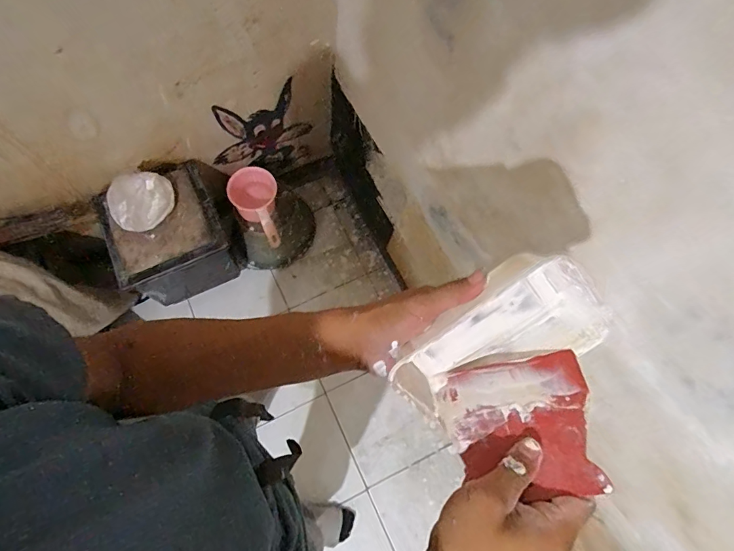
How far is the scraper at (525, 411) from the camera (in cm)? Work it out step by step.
Edge pixels: (502, 360), (536, 502)
Physical size ~ 12.1 cm
Apparent size = sqrt((536 - 502)**2 + (502 - 360)**2) = 146 px
Focal length ~ 420 px
Distance = focal length * physical size / apparent size = 420 * 12.1 / 146 = 34.8 cm
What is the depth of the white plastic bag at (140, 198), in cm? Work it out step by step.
Edge pixels: (105, 201), (175, 201)
Physical size ~ 17.6 cm
Apparent size = 175 - 105 = 70 px
Distance = focal length * physical size / apparent size = 420 * 17.6 / 70 = 105.6 cm
